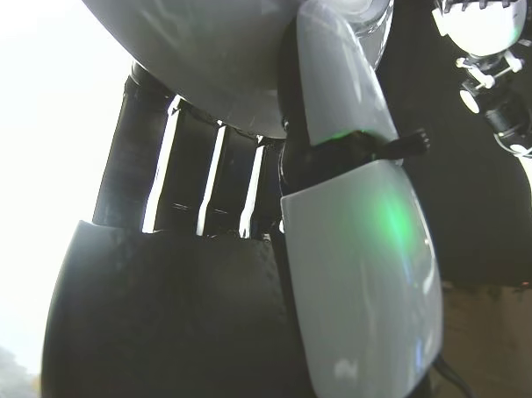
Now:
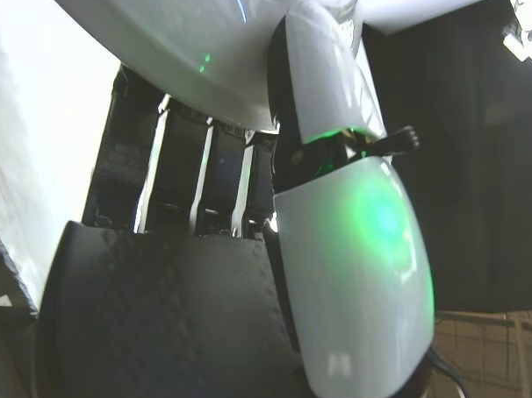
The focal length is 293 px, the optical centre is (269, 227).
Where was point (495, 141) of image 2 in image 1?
[404, 120]
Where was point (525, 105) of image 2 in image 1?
[436, 93]
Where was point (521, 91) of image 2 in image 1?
[436, 79]
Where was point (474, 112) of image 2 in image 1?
[395, 87]
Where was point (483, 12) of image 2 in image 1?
out of view
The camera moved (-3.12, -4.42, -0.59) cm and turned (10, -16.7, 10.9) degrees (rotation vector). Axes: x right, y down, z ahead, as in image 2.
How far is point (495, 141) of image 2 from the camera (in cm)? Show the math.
Match in image 1: (404, 120)
Lens distortion: too large to triangulate
Depth: about 89.6 cm
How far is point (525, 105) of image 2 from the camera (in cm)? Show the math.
Match in image 1: (436, 93)
Lens distortion: too large to triangulate
Depth: about 83.8 cm
